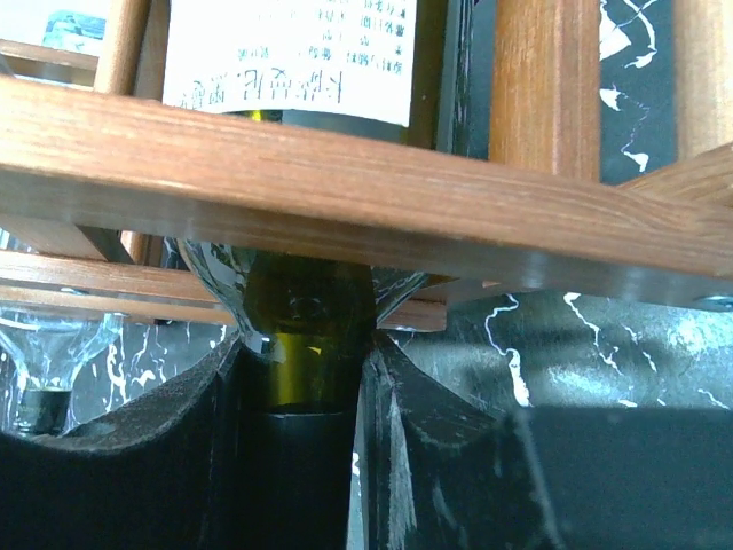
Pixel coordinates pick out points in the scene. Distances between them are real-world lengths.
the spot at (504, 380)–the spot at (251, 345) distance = 14.9 centimeters
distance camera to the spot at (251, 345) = 11.8 centimeters
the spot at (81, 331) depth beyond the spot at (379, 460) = 19.1 centimeters
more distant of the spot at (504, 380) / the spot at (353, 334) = The spot at (504, 380)
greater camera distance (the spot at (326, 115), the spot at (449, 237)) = The spot at (326, 115)
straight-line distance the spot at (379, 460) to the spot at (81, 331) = 25.6 centimeters
